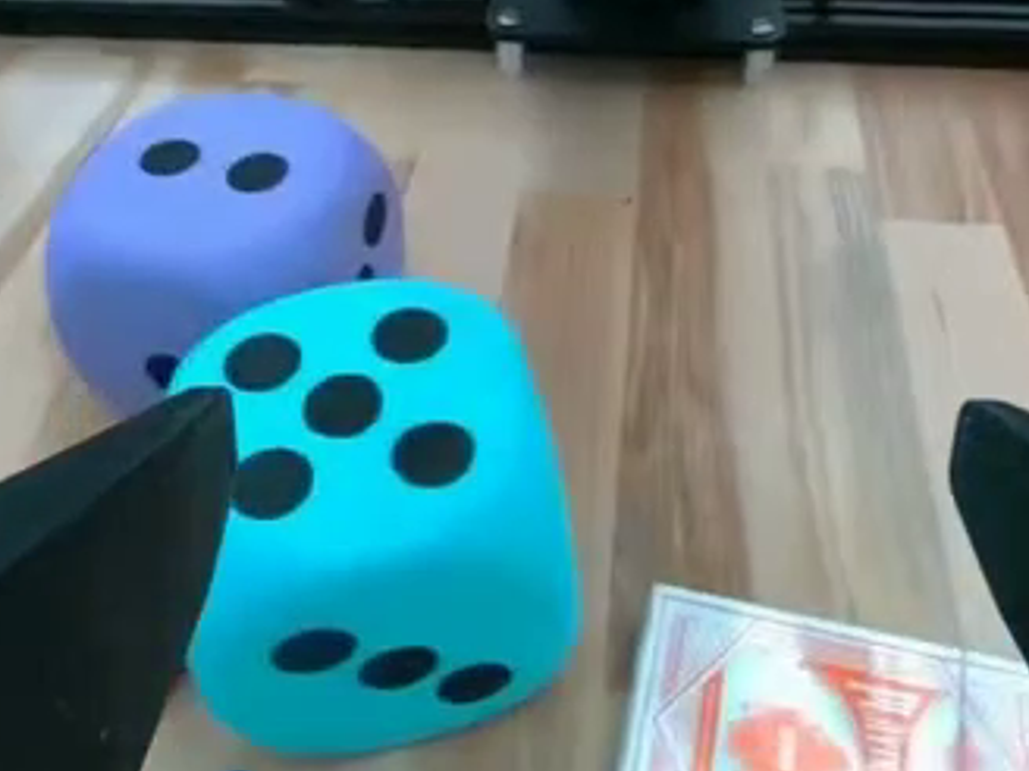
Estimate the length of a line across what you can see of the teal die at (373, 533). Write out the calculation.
Actual size: about 10.5 cm
Edges: (346, 287), (397, 745)
Size in pixels = sqrt((397 - 346)^2 + (745 - 287)^2) = 461 px
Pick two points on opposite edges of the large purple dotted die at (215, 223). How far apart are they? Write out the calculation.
Actual size: about 9.8 cm
Edges: (51, 311), (369, 142)
Size in pixels = sqrt((369 - 51)^2 + (311 - 142)^2) = 360 px
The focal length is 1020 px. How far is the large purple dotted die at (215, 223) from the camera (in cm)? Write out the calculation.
Depth = focal length * actual size / size in pixels = 1020 * 9.8 / 360 = 27.8 cm
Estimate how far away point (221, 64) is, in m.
0.470
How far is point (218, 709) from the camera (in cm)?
21.1
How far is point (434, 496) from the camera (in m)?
0.198
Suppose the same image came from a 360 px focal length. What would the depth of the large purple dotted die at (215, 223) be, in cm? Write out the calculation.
Depth = focal length * actual size / size in pixels = 360 * 9.8 / 360 = 9.8 cm
